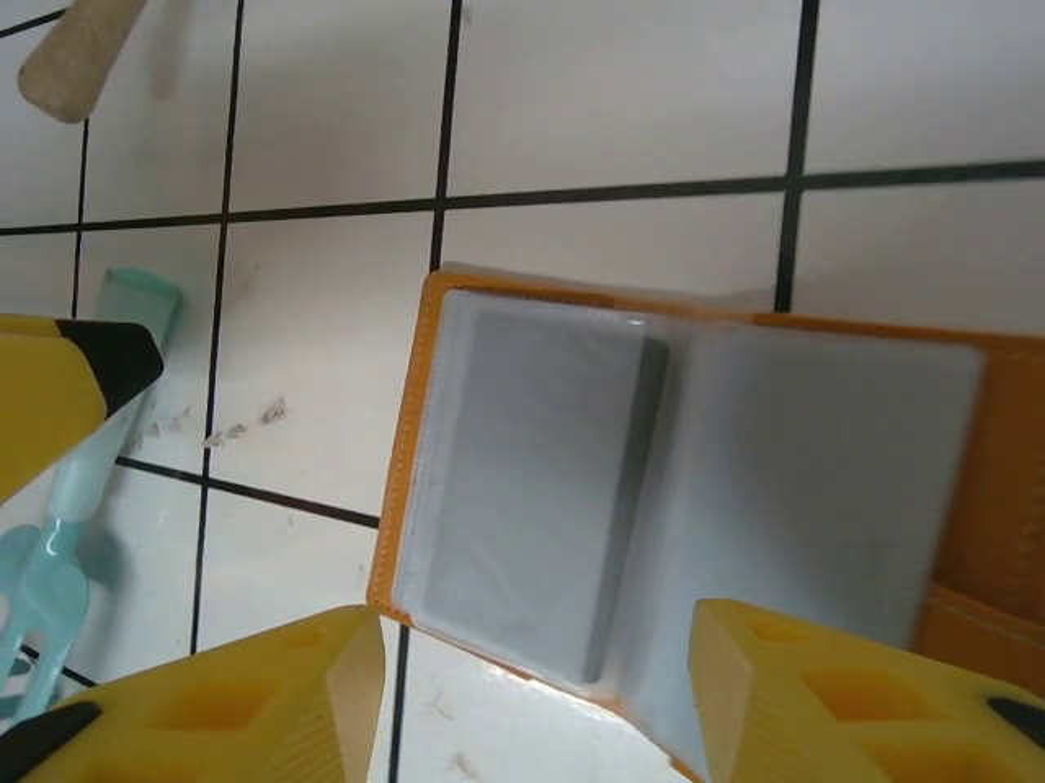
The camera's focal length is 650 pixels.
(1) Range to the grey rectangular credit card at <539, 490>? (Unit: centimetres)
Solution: 16.4 centimetres
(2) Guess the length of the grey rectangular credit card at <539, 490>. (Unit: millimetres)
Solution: 95 millimetres
